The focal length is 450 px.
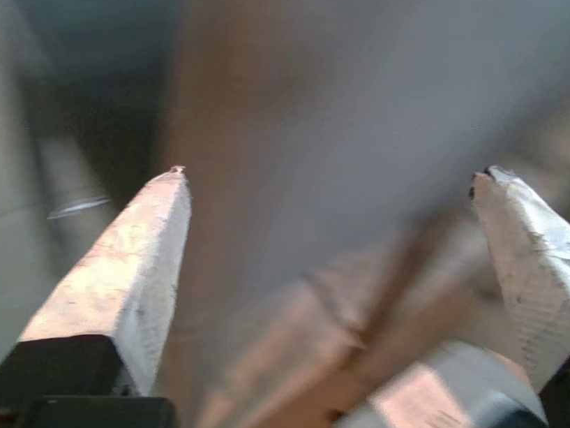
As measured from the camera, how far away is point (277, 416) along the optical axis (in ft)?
2.54

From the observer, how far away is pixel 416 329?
950 mm

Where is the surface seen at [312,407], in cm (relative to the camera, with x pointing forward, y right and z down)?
(79.9, 4.8, 34.1)

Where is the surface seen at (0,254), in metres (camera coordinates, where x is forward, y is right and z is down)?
(0.848, -0.532, 0.075)

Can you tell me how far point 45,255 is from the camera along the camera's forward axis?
2.847 ft

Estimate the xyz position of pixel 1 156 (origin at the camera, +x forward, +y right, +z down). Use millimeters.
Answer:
(997, -624, -128)

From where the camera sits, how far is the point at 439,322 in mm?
975

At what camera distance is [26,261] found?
852 millimetres

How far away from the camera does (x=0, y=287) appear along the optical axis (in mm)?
808

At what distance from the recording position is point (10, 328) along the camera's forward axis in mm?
770

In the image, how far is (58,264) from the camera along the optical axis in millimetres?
867

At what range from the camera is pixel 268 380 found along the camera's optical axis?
813 millimetres
